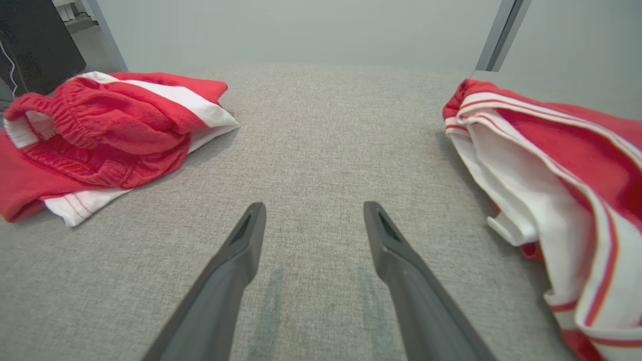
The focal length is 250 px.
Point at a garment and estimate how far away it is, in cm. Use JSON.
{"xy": [94, 138], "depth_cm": 14.6}
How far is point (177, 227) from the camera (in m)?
0.155
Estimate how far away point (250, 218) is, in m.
0.093
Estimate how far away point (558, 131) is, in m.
0.136
